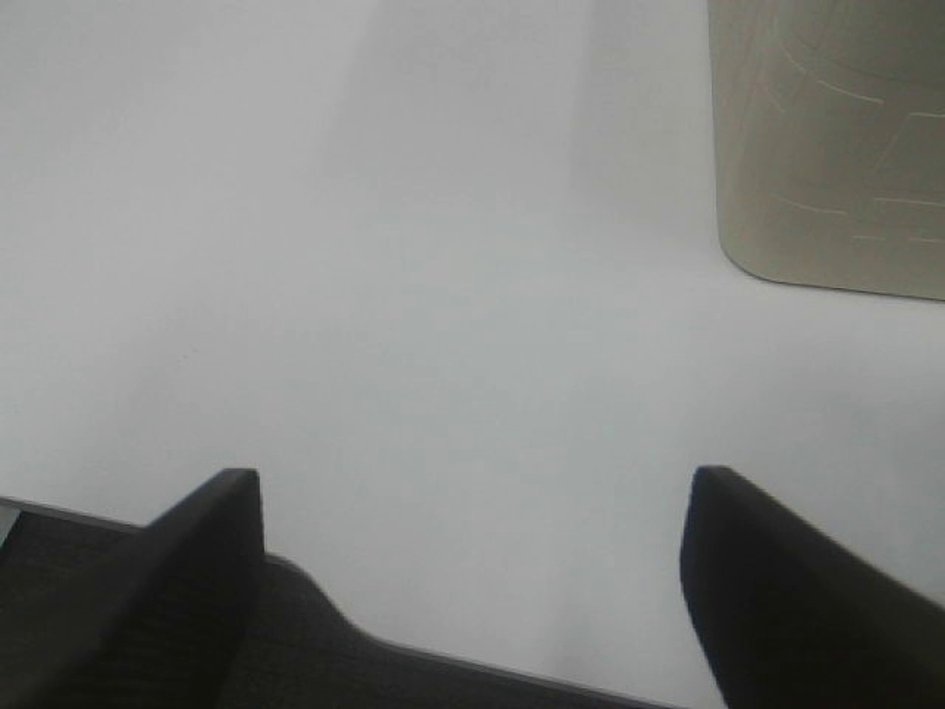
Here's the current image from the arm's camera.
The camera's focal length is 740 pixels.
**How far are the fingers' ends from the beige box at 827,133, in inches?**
10.6

